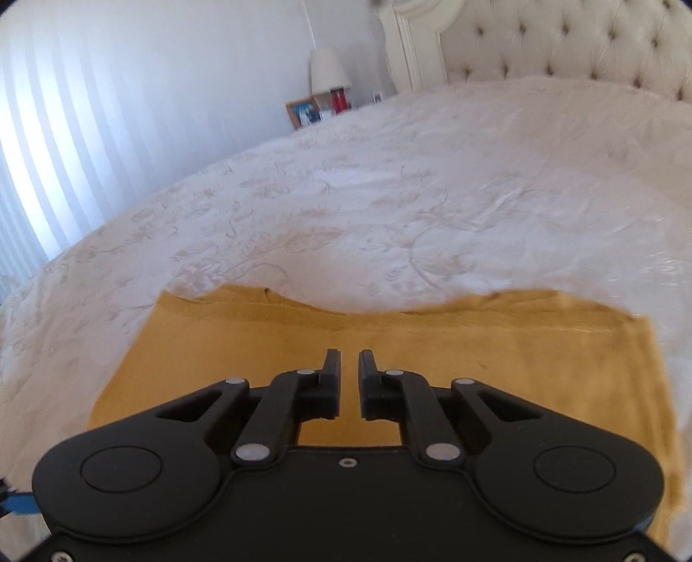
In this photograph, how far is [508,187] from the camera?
34.8 centimetres

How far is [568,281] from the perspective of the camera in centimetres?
20.8

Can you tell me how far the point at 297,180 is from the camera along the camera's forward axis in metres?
0.51

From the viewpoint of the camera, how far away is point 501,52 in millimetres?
755

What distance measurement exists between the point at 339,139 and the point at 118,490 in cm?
71.8

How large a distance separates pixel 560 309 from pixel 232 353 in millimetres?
236

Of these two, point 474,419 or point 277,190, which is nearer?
point 474,419

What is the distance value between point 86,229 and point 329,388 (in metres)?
1.35

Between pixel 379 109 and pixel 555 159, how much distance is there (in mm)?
607

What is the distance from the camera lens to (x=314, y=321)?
23.2cm

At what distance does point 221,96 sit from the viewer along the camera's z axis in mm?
1122

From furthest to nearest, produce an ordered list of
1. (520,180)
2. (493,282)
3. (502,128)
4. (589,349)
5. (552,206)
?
(502,128) > (520,180) > (552,206) > (493,282) > (589,349)

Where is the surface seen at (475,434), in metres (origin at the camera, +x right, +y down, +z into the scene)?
(0.030, 0.036, 0.067)

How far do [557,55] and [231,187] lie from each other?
3.258 ft

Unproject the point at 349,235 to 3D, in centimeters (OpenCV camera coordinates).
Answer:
(-0.1, -5.2, 32.7)

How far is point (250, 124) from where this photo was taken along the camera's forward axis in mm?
1262

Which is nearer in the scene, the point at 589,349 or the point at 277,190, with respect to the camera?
the point at 589,349

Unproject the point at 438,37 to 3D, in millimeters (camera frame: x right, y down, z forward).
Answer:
(324, -909, 877)

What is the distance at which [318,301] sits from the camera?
252 mm

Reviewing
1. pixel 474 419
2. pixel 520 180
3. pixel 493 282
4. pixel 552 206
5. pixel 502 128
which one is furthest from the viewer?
pixel 502 128

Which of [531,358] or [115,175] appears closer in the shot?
[531,358]

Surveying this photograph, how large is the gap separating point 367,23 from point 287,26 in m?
0.42

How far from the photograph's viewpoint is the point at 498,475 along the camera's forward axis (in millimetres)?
47
